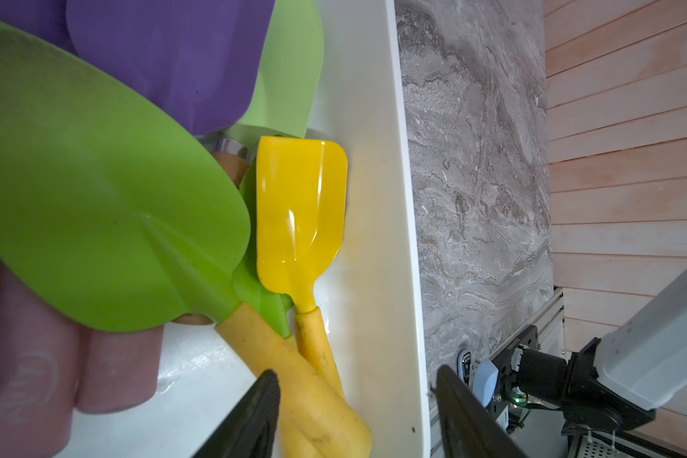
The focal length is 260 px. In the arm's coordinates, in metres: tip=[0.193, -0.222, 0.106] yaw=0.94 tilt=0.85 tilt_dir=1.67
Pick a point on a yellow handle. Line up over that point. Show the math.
Yellow handle: at (319, 412)
Where the gripper would land: (277, 330)
Gap right in the picture ≈ -0.005 m (measured parallel to the ground, though from here the point appears right of the landing spot)
Gap up in the picture ≈ -0.017 m
Picture right, in the arm's axes = (cos(yaw), sin(yaw)) = (cos(0.94), sin(0.94)) = (0.590, 0.808)
Picture up, in the arm's axes = (-sin(yaw), cos(yaw)) = (-0.808, 0.590)
Move = gap right × picture right + gap up × picture up = -0.005 × (0.590, 0.808) + (-0.017) × (-0.808, 0.590) = (0.011, -0.014) m
Goal = tip + move = (0.193, -0.222) + (0.011, -0.014) = (0.204, -0.236) m
Distance to move = √(0.011² + (-0.014)²) = 0.018 m
Lined up before moving (within 0.02 m)? 0.018 < 0.02, so yes
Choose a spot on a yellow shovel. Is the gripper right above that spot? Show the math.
Yellow shovel: at (301, 167)
Where the gripper would land: (277, 330)
Gap right in the picture ≈ 0.007 m
Gap up in the picture ≈ 0.088 m
Picture right, in the arm's axes = (cos(yaw), sin(yaw)) = (cos(0.94), sin(0.94)) = (0.590, 0.808)
Picture up, in the arm's axes = (-sin(yaw), cos(yaw)) = (-0.808, 0.590)
Move = gap right × picture right + gap up × picture up = 0.007 × (0.590, 0.808) + 0.088 × (-0.808, 0.590) = (-0.067, 0.058) m
Goal = tip + move = (0.193, -0.222) + (-0.067, 0.058) = (0.126, -0.164) m
Distance to move = √((-0.067)² + 0.058²) = 0.089 m
Lined up (within 0.02 m)? 0.089 ≥ 0.02, so no
